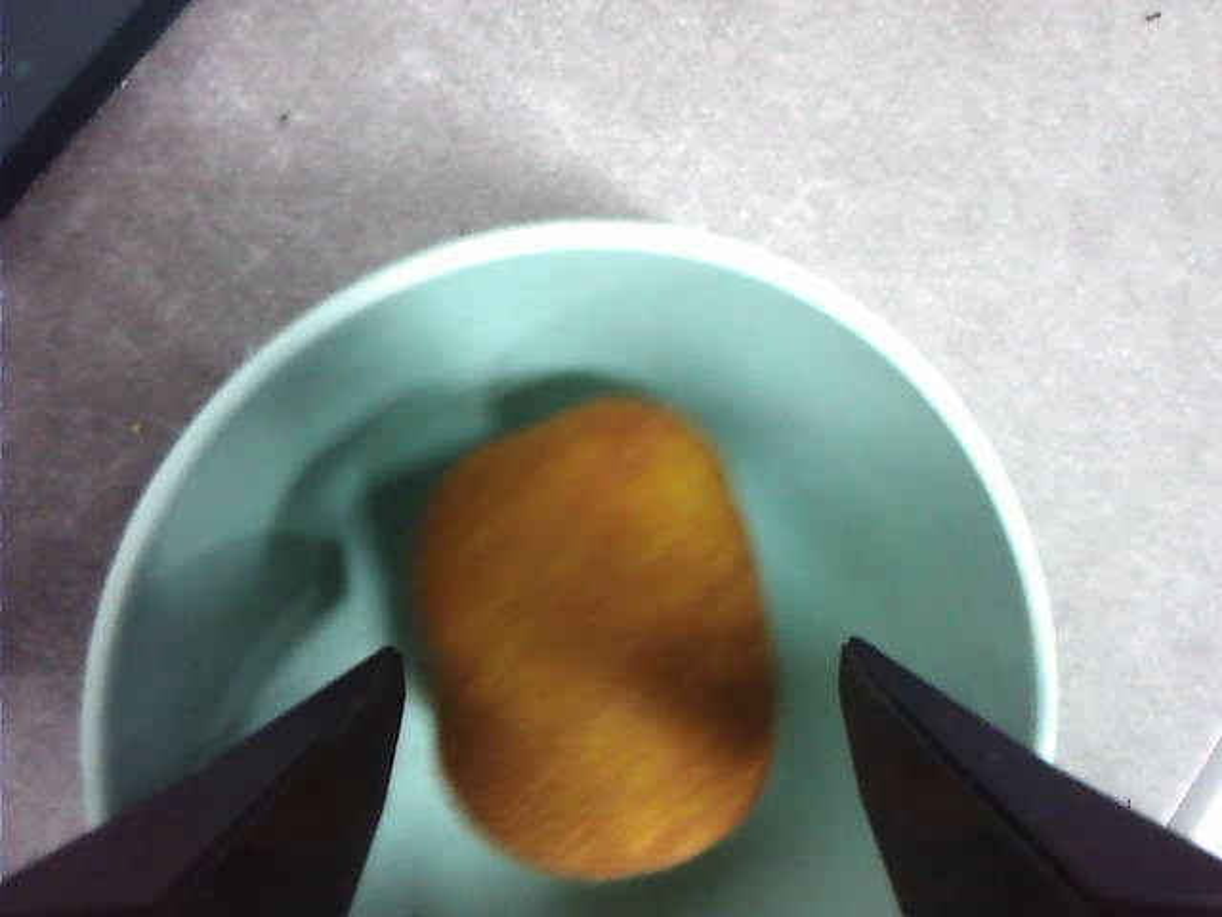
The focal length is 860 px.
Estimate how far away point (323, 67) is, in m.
0.16
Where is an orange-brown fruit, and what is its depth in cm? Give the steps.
Pixel: (590, 631)
Opposite edges: (548, 418), (643, 874)
Apparent size = sqrt((643 - 548)^2 + (874 - 418)^2) = 466 px
Physical size: about 6.6 cm
Distance = focal length * physical size / apparent size = 860 * 6.6 / 466 = 12.2 cm
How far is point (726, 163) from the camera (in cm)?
16.9
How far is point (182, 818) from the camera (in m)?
0.08
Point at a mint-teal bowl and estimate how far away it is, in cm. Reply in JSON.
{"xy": [917, 438], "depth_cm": 12.2}
